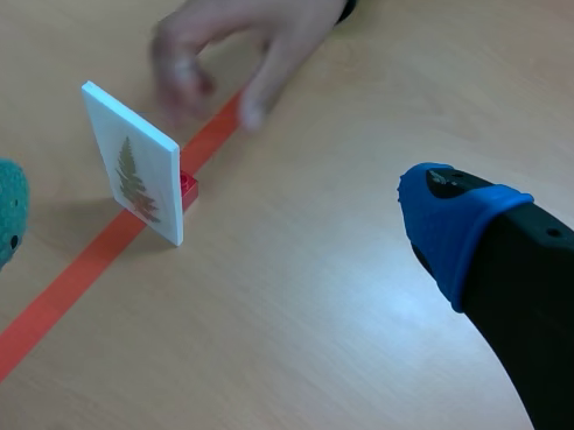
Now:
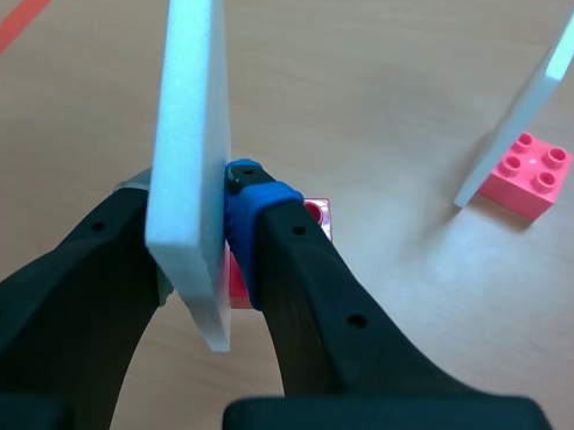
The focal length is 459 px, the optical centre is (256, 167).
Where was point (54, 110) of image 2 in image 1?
[266, 220]
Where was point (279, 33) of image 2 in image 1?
hidden
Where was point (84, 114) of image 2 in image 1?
[293, 233]
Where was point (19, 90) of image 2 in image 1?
[235, 189]
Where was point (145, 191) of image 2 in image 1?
on the gripper
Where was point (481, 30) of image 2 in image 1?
out of view
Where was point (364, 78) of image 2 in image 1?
hidden
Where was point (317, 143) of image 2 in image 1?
hidden
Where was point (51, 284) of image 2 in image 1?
on the gripper
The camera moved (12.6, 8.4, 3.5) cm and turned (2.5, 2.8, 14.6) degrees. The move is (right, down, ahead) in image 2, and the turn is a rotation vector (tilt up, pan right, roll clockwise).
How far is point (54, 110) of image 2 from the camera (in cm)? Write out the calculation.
Same point in image 1: (266, 220)
Lens distortion: small
Corrected for the turn = (266, 220) rotated by (-2.5, -2.8, -14.6) degrees = (259, 239)
Disparity in x = 259 − 54 = 205 px
Pixels from centre = 259 − 256 = 3 px
Depth = (focal length × move right − pixels from centre × move ahead) ÷ disparity = (459 × 12.6 − 3 × 3.5) ÷ 205 = (5783.4 − 10.5) ÷ 205 = 5772.9 ÷ 205 = 28.2 cm
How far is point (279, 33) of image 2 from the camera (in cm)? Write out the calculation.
Same point in image 1: hidden, so can't triangulate
Depth ≈ 30.2 cm
